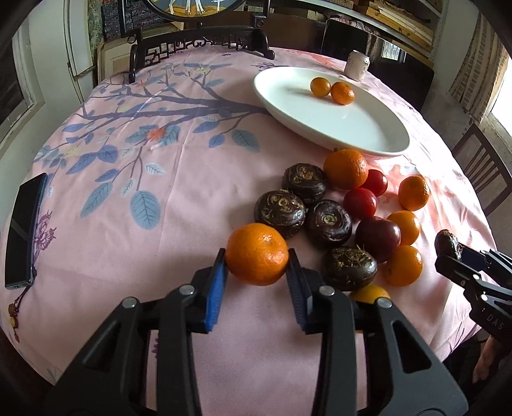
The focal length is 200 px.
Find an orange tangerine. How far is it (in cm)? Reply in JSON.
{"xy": [257, 254], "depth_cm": 9.8}
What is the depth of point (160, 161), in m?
0.18
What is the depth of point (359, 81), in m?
0.43
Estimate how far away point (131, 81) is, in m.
0.32
